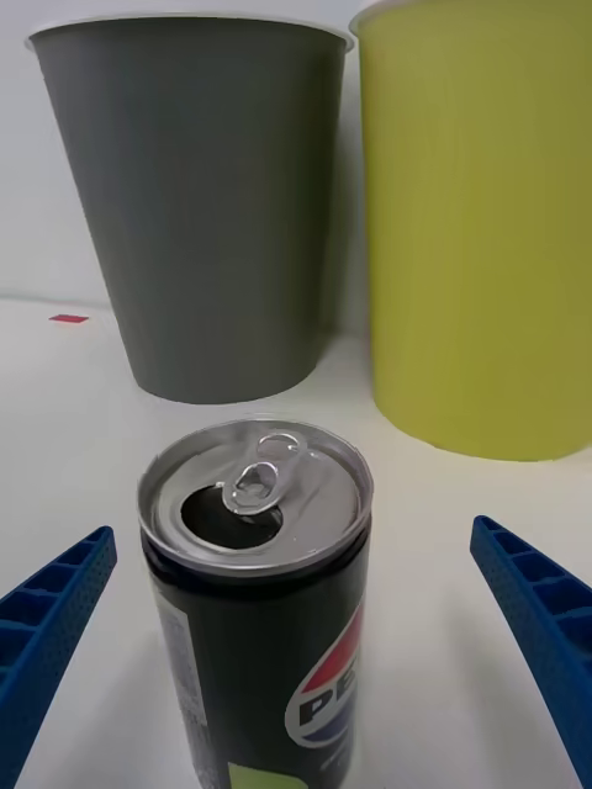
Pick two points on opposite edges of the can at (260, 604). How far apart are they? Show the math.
True size: about 4.6 cm
Opposite edges: (157, 604), (364, 604)
Size in pixels = 364 - 157 = 207 px
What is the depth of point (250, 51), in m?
0.24
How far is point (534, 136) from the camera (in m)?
0.20
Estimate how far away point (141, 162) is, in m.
0.27
